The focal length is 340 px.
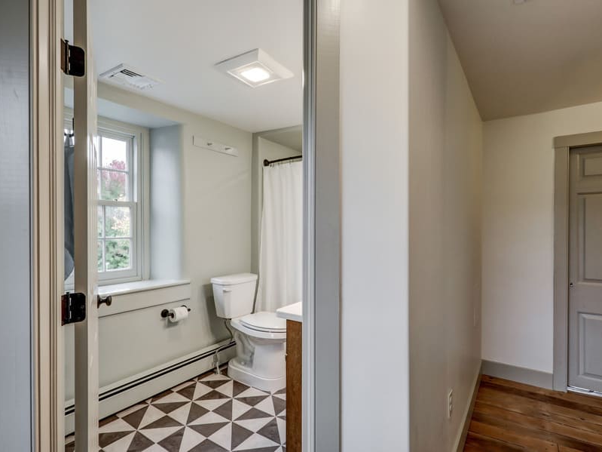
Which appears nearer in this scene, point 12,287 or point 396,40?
point 12,287

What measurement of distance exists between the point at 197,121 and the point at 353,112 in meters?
2.19

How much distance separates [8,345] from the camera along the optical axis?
814 mm

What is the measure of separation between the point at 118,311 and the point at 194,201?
1054 mm

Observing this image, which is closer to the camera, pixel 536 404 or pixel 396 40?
pixel 396 40

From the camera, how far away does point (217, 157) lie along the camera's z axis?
315cm

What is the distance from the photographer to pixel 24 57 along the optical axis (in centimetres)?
82

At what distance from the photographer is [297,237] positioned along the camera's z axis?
3.19m

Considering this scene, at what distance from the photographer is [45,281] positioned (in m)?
0.85

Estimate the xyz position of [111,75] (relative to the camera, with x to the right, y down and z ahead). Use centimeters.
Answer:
(-120, -95, 214)

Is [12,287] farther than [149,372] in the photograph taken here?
No

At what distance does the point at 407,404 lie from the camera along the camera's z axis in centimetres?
103

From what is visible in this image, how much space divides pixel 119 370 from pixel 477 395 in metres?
2.66

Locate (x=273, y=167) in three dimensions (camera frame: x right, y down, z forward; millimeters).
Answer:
(-269, -573, 3339)

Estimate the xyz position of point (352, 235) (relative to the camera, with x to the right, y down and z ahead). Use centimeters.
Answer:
(17, 3, 111)

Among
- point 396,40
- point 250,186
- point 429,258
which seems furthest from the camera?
point 250,186

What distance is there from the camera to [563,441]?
2.06m

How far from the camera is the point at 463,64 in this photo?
1990mm

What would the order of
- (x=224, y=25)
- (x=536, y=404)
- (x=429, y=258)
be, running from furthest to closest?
(x=536, y=404) > (x=224, y=25) > (x=429, y=258)

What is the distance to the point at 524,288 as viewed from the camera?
2.85 metres

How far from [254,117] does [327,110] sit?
2.09m

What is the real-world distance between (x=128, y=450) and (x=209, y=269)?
146 cm

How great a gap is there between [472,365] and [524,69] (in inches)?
78.3
